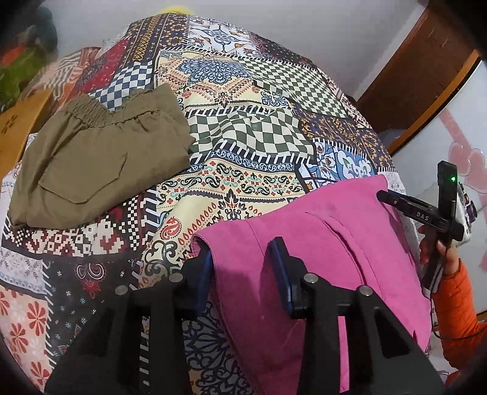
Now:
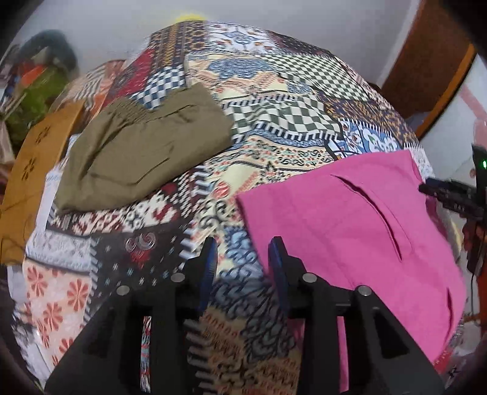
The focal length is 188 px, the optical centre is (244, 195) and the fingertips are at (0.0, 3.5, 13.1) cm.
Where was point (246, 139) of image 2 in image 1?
[205, 161]
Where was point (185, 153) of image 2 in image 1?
[137, 173]
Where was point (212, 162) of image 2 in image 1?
[165, 186]
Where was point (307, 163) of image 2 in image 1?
[273, 192]
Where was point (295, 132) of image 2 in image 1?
[263, 153]
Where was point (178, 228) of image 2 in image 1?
[126, 262]
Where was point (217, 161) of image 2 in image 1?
[171, 186]
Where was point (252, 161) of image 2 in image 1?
[210, 190]
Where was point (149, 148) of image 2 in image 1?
[101, 161]
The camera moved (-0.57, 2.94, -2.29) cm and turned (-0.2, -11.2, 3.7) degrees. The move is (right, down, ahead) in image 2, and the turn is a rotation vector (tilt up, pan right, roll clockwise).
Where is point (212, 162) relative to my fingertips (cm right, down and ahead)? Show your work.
Same point in image 1: (165, 186)
Lens distortion: small
With the camera's turn undone = (165, 186) rotated by (0.2, 11.2, -3.7) degrees = (205, 190)
Disparity in y = 190 - 162 = 28 px
Pixels from centre = 190 - 195 = -5 px
Depth = (focal length * move down - pixels from centre * move ahead) / disparity = (188 * 2.94 - (-5) * (-2.29)) / 28 = (552.72 - 11.45) / 28 = 541.27 / 28 = 19.3 cm
Right of the camera ~ -3.4 cm
Down from the camera ~ -3.6 cm
Offset = (right, down, depth) - fingertips = (-3.4, -3.6, 19.3) - (0.0, 3.5, 13.1) = (-3.4, -7.1, 6.2) cm
Between the fingers? no
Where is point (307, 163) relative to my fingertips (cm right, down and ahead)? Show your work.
Same point in image 1: (273, 192)
Lens distortion: small
With the camera's turn undone = (273, 192) rotated by (0.2, 11.2, -3.7) degrees = (312, 188)
Disparity in y = 188 - 163 = 25 px
Pixels from centre = 188 - 195 = -7 px
Depth = (focal length * move down - pixels from centre * move ahead) / disparity = (188 * 2.94 - (-7) * (-2.29)) / 25 = (552.72 - 16.03) / 25 = 536.69 / 25 = 21.5 cm
Right of the camera ~ 7.6 cm
Down from the camera ~ -3.8 cm
Offset = (right, down, depth) - fingertips = (7.6, -3.8, 21.5) - (0.0, 3.5, 13.1) = (7.6, -7.3, 8.4) cm
Between the fingers? no
